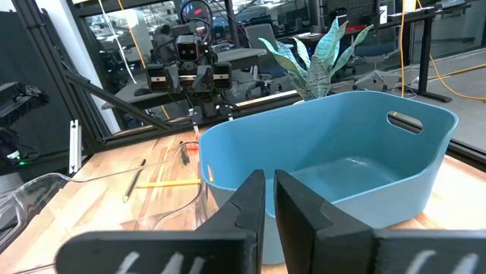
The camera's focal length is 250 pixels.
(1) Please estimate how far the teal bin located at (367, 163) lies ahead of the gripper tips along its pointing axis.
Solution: The teal bin located at (367, 163) is 0.271 meters ahead.
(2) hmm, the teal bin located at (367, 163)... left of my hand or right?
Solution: That's right.
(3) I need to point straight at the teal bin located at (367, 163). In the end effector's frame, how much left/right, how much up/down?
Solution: The sideways and vertical offset from the gripper's axis to the teal bin located at (367, 163) is 0.186 meters to the right and 0.126 meters down.
